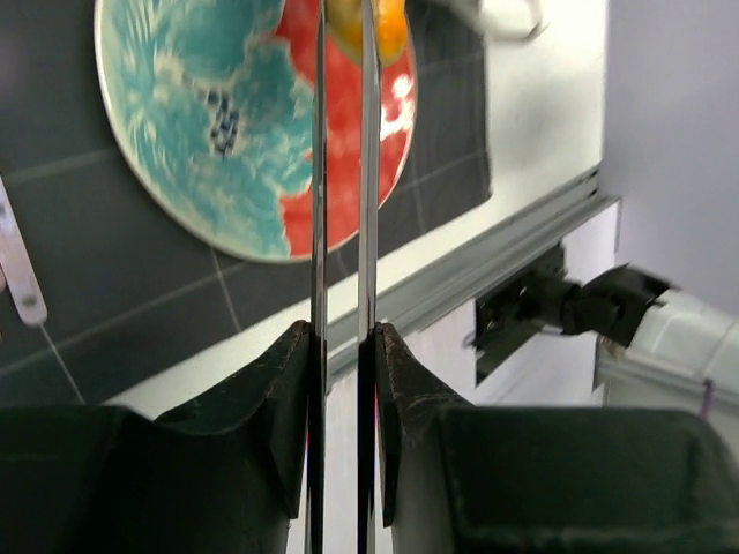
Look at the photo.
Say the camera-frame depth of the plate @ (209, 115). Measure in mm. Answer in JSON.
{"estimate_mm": 259}
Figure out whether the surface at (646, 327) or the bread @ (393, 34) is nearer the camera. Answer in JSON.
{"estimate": "bread @ (393, 34)"}
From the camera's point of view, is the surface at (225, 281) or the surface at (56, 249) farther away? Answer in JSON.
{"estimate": "surface at (225, 281)"}
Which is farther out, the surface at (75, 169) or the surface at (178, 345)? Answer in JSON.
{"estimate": "surface at (178, 345)"}
